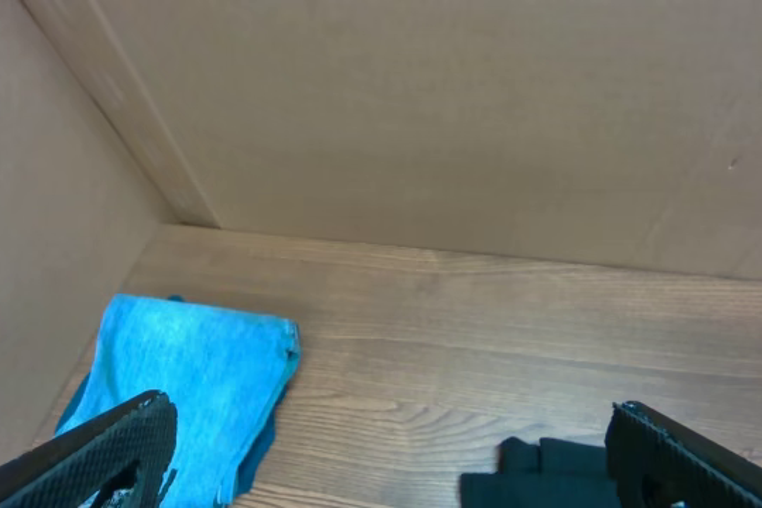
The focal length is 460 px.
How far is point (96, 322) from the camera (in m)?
0.700
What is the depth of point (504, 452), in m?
0.553
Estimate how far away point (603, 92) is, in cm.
47.6
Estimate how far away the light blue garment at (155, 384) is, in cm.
55.5
